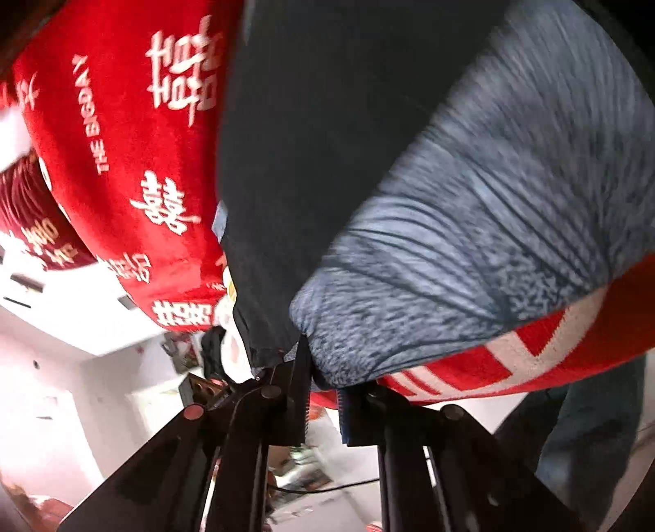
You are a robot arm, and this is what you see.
1. Please report the distance between the lens and pixel (129, 198). Roughly is fine.
0.47 metres
2. How far back from the lens is pixel (187, 265)? Roughly is fine.
0.79 metres
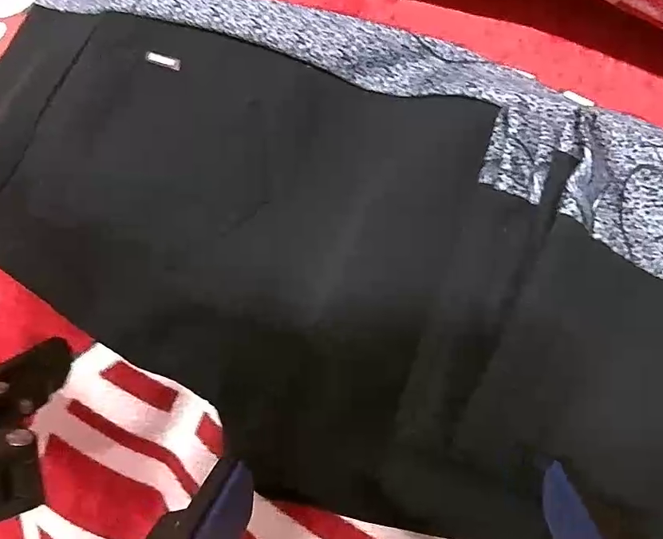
3. Please report the distance between the lens and pixel (25, 95). Roughly is fine.
0.24 metres
4. How far back from the lens is pixel (109, 114)? Roughly is fine.
0.23 metres
